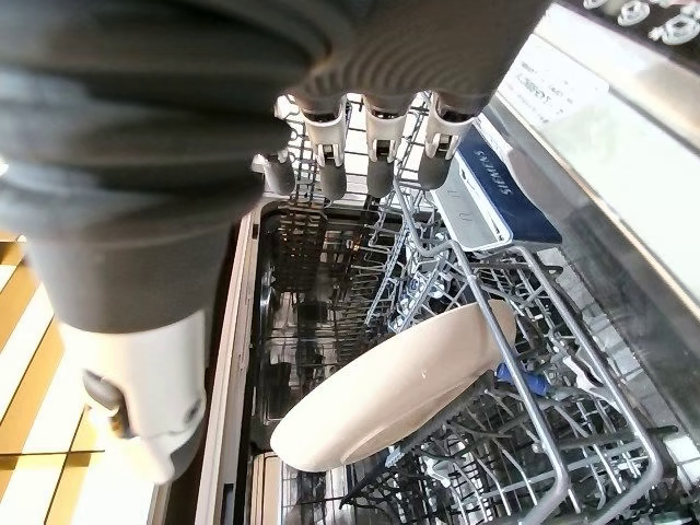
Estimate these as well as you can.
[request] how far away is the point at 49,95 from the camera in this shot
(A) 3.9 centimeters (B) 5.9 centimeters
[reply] (A)
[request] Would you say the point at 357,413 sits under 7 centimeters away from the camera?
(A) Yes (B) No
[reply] (B)
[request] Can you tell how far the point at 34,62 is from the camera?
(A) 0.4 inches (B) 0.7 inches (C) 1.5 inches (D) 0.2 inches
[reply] (C)
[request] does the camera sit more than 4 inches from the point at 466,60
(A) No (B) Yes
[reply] (A)
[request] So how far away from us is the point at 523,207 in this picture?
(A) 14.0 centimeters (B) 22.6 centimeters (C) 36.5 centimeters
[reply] (B)
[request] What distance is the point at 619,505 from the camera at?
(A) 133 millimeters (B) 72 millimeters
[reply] (A)
